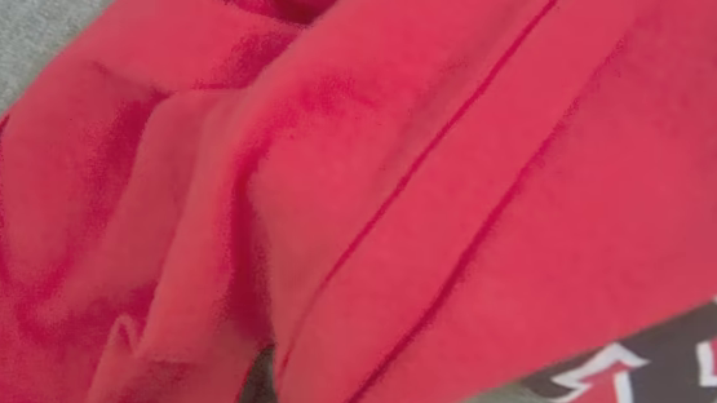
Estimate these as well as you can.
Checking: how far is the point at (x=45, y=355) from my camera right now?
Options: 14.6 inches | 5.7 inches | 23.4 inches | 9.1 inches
5.7 inches

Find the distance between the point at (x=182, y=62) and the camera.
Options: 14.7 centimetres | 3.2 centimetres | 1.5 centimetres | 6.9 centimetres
14.7 centimetres

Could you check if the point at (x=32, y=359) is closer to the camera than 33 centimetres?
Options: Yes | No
Yes

